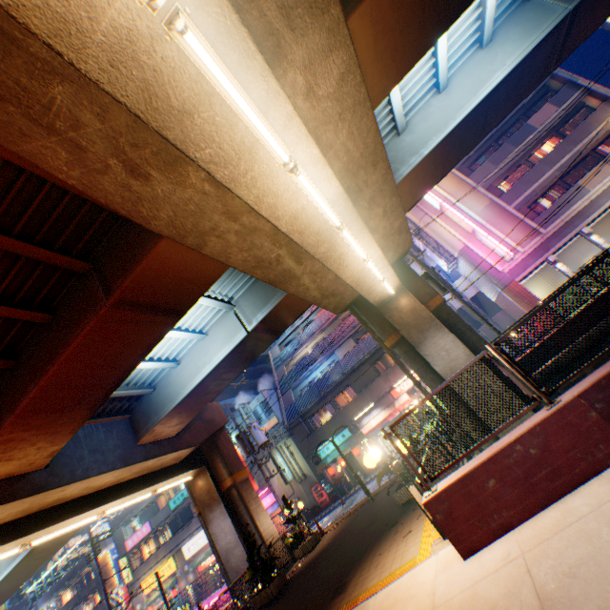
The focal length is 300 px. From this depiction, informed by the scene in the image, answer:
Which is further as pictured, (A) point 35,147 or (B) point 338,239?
(B) point 338,239

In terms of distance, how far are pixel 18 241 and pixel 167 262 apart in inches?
108

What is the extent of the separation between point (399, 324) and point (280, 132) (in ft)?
35.2

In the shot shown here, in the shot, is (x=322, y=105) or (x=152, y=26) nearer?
(x=152, y=26)

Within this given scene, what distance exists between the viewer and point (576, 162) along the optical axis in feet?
79.4

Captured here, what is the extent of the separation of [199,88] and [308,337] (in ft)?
101

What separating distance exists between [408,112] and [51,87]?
10.2m

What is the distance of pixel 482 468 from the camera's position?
4.98m

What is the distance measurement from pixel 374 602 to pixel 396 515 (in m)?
4.30

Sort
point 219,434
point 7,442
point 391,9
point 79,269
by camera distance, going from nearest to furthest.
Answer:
point 391,9 → point 79,269 → point 7,442 → point 219,434

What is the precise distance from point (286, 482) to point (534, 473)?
2844 centimetres

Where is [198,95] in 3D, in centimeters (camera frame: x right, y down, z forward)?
(-123, -242, 354)

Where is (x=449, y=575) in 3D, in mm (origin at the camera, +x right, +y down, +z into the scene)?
(2273, 4253, 4801)

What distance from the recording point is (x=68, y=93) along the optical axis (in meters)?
3.66

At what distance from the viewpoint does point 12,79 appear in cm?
340

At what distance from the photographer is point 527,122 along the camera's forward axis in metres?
25.0

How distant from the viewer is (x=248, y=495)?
16250 millimetres

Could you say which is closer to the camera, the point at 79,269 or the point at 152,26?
the point at 152,26

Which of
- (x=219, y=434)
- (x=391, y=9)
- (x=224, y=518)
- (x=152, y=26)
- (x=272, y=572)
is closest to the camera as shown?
(x=152, y=26)

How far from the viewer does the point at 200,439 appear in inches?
617

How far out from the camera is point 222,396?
5694 cm

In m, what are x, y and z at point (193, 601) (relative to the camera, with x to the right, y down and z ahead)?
(-7.04, 18.81, 19.33)

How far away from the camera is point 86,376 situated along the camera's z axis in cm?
809
